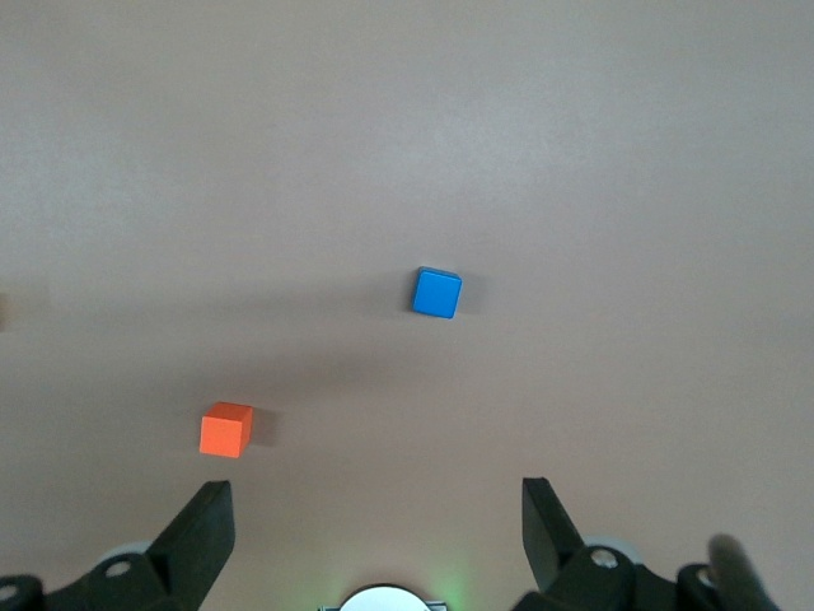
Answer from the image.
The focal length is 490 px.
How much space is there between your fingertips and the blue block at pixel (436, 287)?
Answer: 42.5 cm
